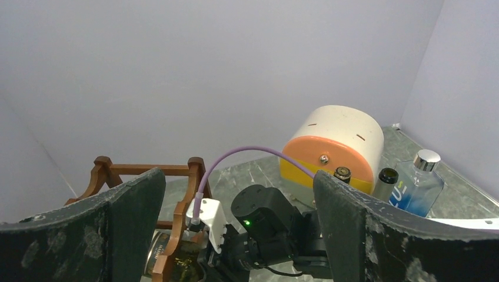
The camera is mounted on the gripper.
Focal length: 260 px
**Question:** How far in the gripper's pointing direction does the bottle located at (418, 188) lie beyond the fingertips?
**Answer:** The approach depth from the fingertips to the bottle located at (418, 188) is about 128mm.

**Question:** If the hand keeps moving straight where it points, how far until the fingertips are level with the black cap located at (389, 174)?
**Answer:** The gripper's remaining advance to be level with the black cap located at (389, 174) is 143mm.

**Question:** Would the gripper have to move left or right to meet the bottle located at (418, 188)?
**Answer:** To center on the bottle located at (418, 188), the arm must translate right.

